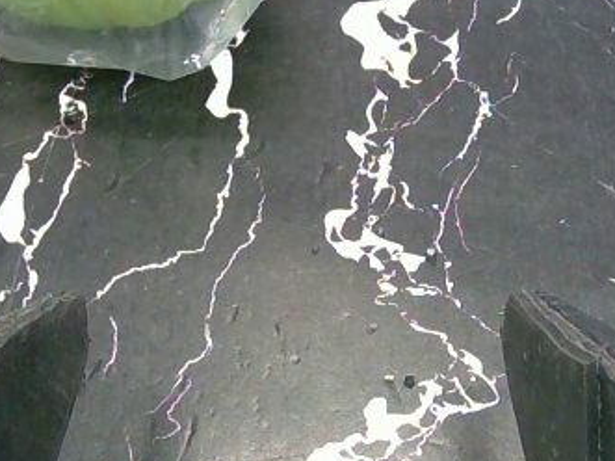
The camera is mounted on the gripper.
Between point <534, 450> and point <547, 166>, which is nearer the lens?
Point <534, 450>

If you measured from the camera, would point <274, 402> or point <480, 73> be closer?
Point <274, 402>

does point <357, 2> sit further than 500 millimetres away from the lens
No

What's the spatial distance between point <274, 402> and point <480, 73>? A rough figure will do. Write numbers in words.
One hundred twenty-four millimetres

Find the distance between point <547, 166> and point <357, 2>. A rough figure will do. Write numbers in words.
Eighty-eight millimetres

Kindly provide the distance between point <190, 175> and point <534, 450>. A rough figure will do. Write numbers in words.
One hundred thirty-four millimetres

